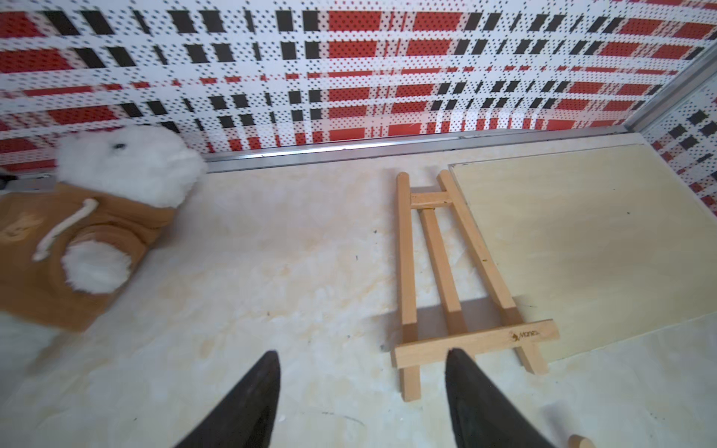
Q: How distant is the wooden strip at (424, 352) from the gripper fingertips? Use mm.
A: Approx. 191 mm
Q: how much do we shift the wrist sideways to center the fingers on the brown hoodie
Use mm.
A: 247 mm to the left
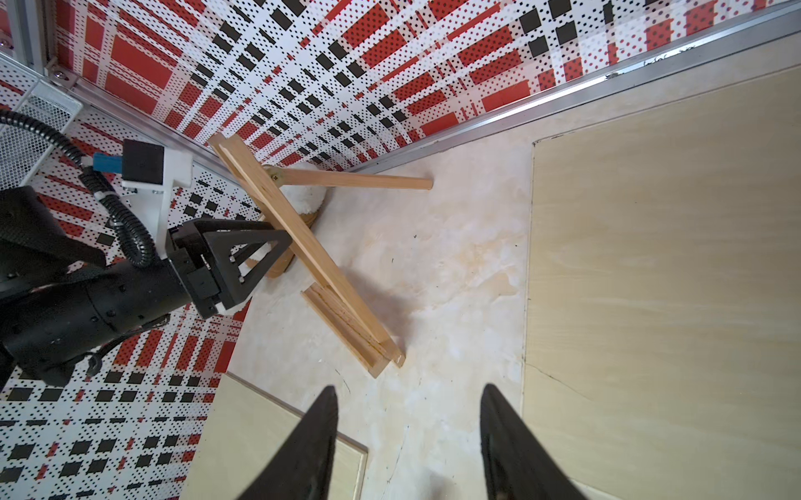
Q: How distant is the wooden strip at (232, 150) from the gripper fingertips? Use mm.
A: Approx. 211 mm
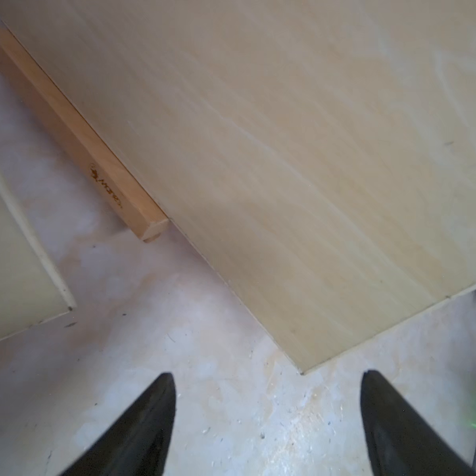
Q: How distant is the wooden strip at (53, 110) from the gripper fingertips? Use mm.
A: Approx. 239 mm
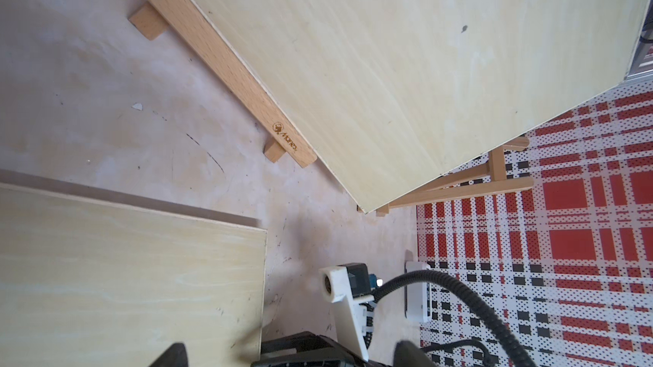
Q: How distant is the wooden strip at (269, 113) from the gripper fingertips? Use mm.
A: Approx. 194 mm
